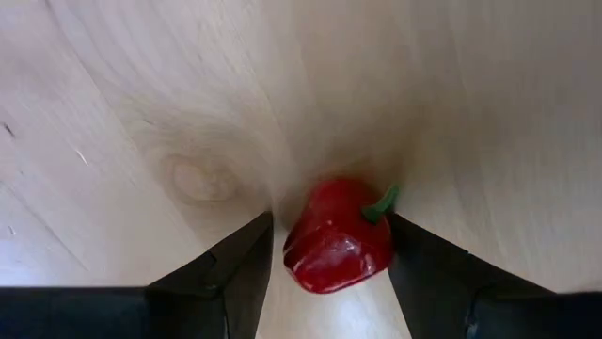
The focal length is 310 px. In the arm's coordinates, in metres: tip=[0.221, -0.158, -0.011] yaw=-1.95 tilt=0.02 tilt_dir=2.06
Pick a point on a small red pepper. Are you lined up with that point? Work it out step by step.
Small red pepper: pixel (337, 237)
Where the gripper would land: (331, 226)
Gap right in the image ≈ -0.001 m
Gap up in the image ≈ 0.009 m (measured in the arm's xy plane; from this camera angle, the point appears below the landing spot)
Image right, in the arm's axes = (cos(yaw), sin(yaw)) = (cos(-1.95), sin(-1.95)) = (-0.370, -0.929)
Image up, in the arm's axes = (-sin(yaw), cos(yaw)) = (0.929, -0.370)
Move = gap right · image right + gap up · image up = -0.001 · (-0.370, -0.929) + 0.009 · (0.929, -0.370) = (0.009, -0.002) m
New position = tip + move = (0.221, -0.158) + (0.009, -0.002) = (0.230, -0.160) m
Distance to move = √(0.009² + (-0.002)²) = 0.009 m
Lined up (within 0.02 m)? 0.009 < 0.02, so yes
